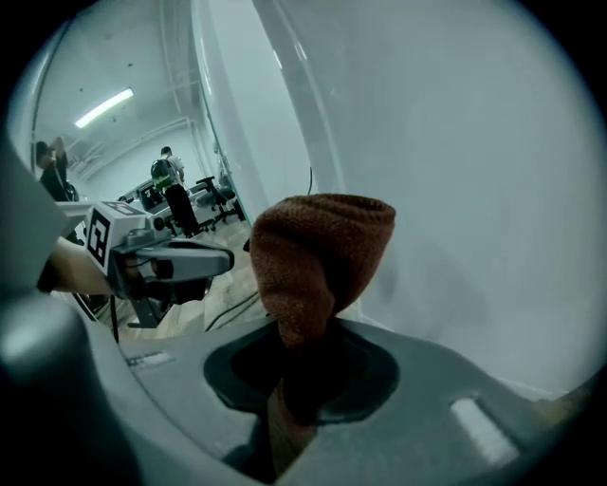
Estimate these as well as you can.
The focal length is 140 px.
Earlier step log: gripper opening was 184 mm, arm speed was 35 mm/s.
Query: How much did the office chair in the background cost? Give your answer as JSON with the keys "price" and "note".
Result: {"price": null, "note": "The photo doesn't show what the chair cost."}
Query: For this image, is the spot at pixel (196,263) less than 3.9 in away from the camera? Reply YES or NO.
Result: NO
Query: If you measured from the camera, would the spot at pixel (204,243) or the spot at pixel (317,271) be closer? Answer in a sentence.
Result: The spot at pixel (317,271) is nearer.
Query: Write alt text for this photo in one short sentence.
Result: Fisheye view of a gripper holding a brown cloth beside a pale wall, with a room and people in the background.
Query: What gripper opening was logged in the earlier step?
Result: 184 mm
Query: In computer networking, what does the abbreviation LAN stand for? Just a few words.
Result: Local area network
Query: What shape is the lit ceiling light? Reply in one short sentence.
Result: It is a long, narrow bar.
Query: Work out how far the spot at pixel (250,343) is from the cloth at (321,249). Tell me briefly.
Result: 2.4 in
